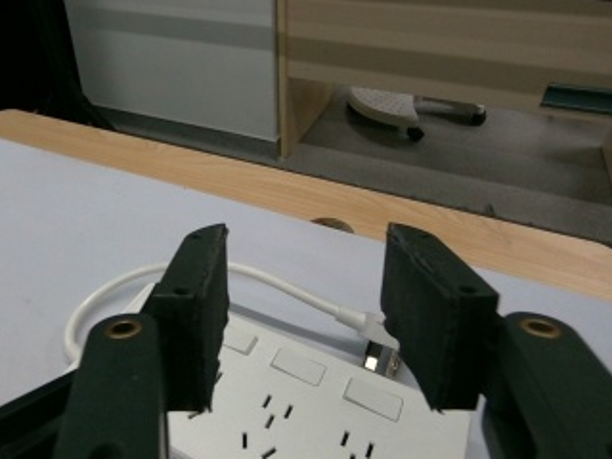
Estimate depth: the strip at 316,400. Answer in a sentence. From the lens, the strip at 316,400 is about 22.4 cm away.
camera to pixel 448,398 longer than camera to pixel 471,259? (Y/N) N
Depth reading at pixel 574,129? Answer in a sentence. The estimated depth of pixel 574,129 from the camera is 196.8 cm.
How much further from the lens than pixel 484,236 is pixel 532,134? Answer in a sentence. Depth-wise, pixel 532,134 exceeds pixel 484,236 by 151.0 cm.
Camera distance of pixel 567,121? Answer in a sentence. Relative to the camera, pixel 567,121 sits at a depth of 202.4 cm.
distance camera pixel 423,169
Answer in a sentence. Measured from the camera, pixel 423,169 is 167.2 cm away.
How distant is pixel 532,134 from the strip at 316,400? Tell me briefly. Straight-line distance, the strip at 316,400 to pixel 532,134: 202.7 cm.
